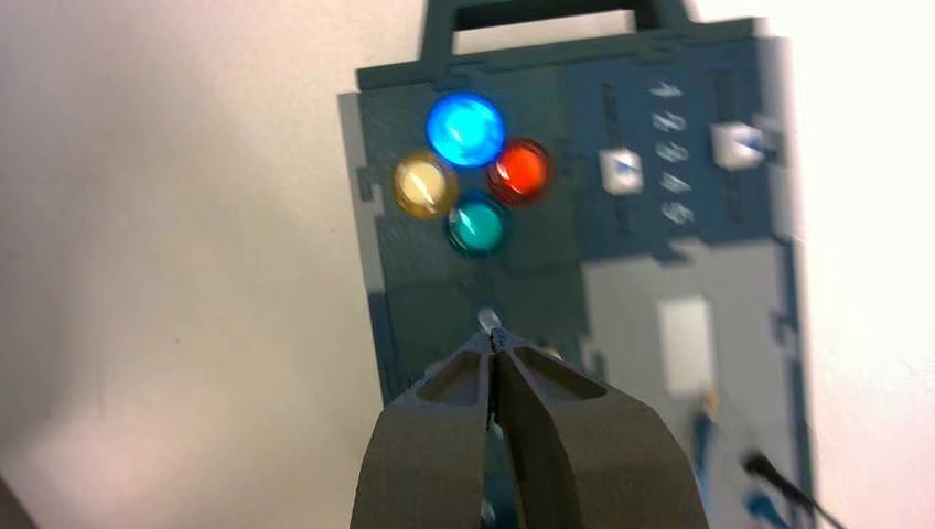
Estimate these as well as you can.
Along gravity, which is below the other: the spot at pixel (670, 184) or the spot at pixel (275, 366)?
the spot at pixel (275, 366)

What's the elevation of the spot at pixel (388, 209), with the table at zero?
86 mm

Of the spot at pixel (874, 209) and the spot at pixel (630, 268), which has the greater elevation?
the spot at pixel (630, 268)

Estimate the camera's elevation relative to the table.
320 mm

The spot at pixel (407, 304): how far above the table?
86 mm

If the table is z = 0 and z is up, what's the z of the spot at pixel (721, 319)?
85 mm

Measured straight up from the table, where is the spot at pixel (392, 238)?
86 mm

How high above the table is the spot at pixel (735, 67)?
87 mm

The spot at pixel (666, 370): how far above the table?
85 mm

